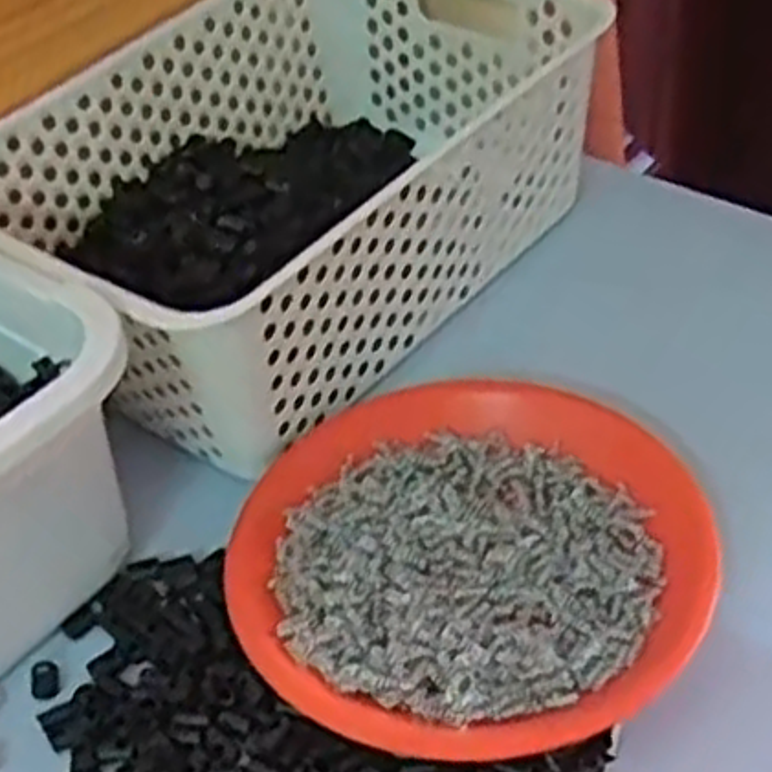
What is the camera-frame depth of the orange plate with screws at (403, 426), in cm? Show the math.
Opposite edges: (223, 569), (721, 569)
True size parallel to the image plane ≈ 20.9 cm
Apparent size = 721 - 223 = 498 px
Focal length ≈ 1170 px
Depth = focal length · true size / apparent size = 1170 · 20.9 / 498 = 49.1 cm
